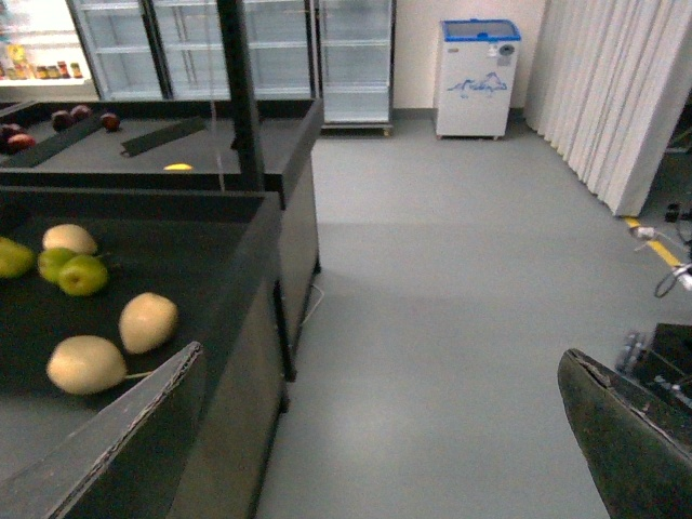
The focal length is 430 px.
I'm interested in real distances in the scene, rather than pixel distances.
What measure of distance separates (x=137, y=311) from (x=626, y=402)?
0.710m

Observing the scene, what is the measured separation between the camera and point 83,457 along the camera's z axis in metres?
0.064

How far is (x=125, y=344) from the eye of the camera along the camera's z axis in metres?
0.673

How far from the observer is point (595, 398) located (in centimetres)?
8.5

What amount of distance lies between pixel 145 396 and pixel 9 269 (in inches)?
37.79

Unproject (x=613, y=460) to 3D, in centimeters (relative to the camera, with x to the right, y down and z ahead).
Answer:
(5.1, 3.7, 8.1)

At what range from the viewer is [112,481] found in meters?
0.066

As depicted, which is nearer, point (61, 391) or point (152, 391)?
point (152, 391)

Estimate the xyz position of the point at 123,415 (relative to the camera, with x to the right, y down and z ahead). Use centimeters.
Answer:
(-3.8, 2.6, 7.3)

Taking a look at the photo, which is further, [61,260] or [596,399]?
[61,260]

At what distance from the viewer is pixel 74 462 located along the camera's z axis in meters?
0.064

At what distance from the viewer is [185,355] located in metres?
0.092

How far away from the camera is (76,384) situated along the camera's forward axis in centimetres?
58.4

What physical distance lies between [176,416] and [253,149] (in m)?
0.959

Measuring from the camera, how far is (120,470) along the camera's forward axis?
0.068 meters
